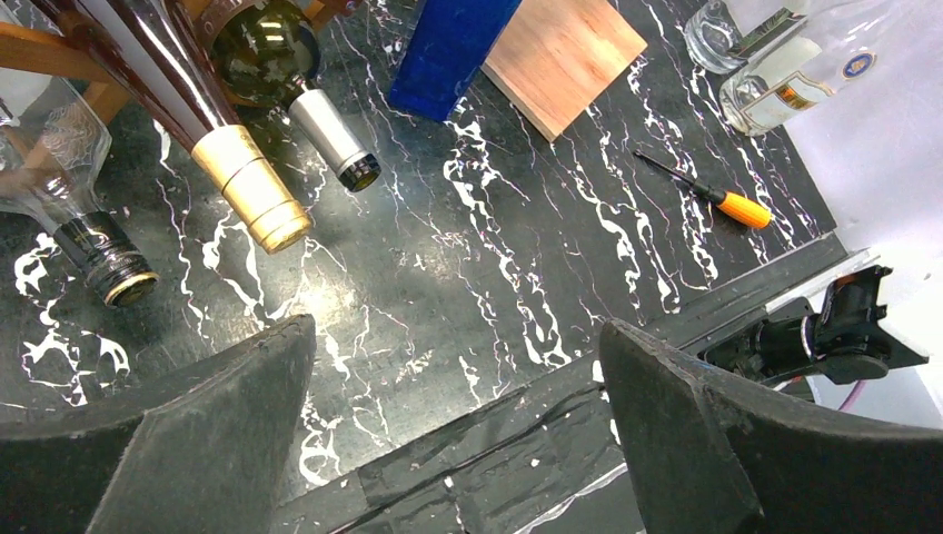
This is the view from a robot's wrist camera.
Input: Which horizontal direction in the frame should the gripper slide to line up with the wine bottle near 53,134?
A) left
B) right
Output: A
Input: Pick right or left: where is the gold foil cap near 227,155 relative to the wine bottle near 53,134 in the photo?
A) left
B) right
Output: B
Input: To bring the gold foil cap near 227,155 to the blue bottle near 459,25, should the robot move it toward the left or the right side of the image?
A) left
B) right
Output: B
